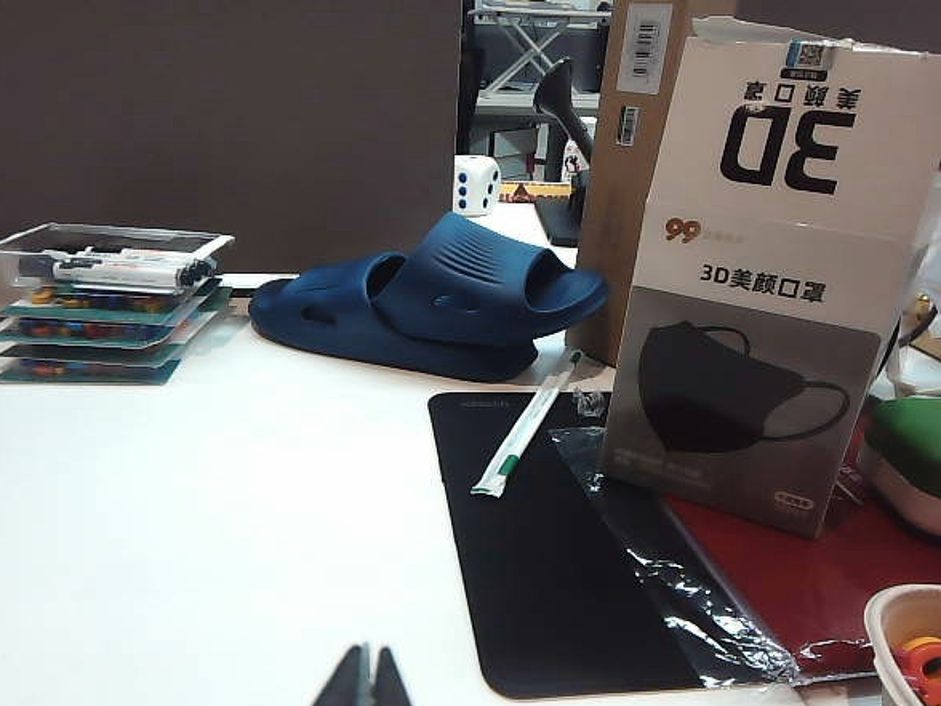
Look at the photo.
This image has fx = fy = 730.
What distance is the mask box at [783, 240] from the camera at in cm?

35.1

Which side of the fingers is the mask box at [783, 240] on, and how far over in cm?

16.9 right

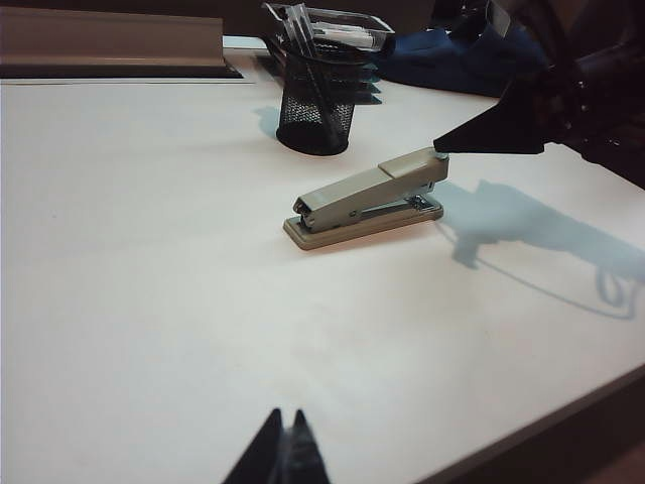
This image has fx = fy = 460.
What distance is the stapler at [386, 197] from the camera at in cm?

38.1

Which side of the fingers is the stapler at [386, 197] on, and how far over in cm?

5.3 right

